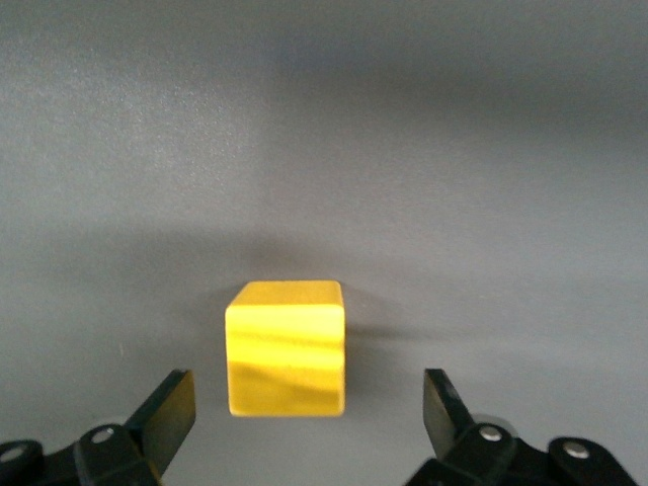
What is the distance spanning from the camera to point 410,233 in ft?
0.686

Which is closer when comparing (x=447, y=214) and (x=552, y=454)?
(x=552, y=454)

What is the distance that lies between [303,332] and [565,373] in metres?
0.160

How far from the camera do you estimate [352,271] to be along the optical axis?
21.1 centimetres

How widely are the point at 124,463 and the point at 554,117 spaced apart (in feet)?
0.764

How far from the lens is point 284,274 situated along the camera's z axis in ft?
0.691

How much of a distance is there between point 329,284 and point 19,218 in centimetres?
16.8

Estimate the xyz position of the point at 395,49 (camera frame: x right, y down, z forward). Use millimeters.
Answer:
(35, -100, 198)

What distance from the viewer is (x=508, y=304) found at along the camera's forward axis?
0.214m

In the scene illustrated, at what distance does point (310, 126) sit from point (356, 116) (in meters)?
0.024

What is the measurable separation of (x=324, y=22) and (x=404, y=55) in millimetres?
44

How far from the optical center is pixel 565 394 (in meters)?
0.221

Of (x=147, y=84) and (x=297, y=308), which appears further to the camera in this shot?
(x=147, y=84)

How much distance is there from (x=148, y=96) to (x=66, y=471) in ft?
0.554

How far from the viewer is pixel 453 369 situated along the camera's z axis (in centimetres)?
21.8

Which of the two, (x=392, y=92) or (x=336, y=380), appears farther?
(x=392, y=92)

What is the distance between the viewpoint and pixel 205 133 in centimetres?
20.2

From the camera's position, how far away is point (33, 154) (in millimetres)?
202

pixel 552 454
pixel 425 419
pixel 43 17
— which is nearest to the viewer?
pixel 552 454

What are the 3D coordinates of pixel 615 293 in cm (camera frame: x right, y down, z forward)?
(15.9, 2.7, 21.4)

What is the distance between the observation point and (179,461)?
223 mm

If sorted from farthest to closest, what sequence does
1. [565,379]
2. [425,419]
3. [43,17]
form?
[565,379]
[43,17]
[425,419]

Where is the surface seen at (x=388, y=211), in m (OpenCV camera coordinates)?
(0.032, -0.018, 0.207)
